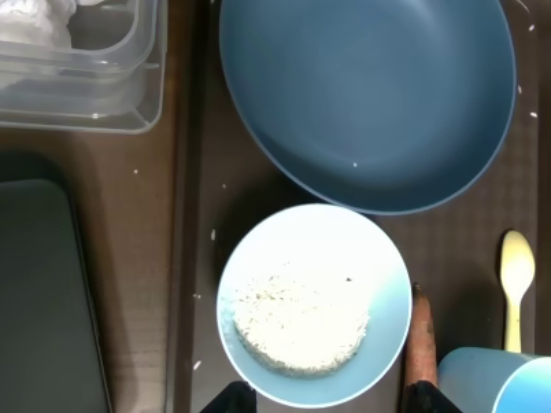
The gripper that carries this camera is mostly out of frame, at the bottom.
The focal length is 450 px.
Question: Does the bowl at column 313, row 308 lie closer than 20in to the tips of the claw? Answer yes or no.
Answer: yes

